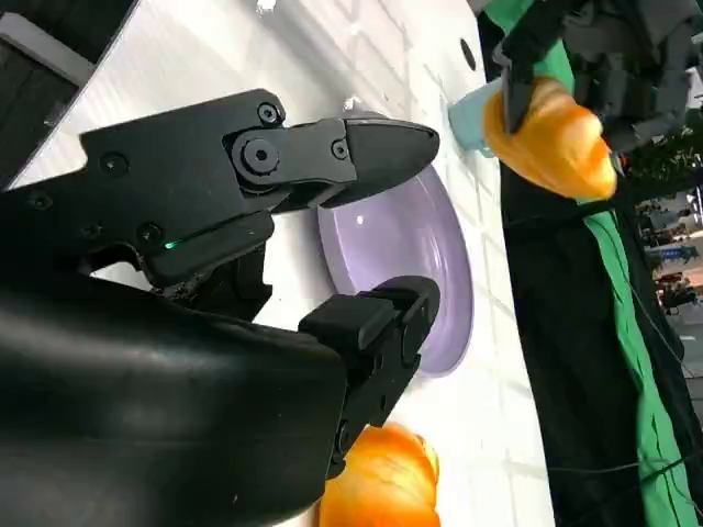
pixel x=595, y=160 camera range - 25.6 centimetres
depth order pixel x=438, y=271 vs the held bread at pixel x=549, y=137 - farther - Pixel x=438, y=271
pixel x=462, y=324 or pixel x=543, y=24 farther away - Pixel x=462, y=324
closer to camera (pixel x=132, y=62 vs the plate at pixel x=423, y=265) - Pixel x=132, y=62
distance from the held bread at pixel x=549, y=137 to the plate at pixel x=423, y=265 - 15.8 centimetres
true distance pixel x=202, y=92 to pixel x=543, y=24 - 21.2 centimetres
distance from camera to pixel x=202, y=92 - 24.8 centimetres
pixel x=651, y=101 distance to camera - 26.1 centimetres
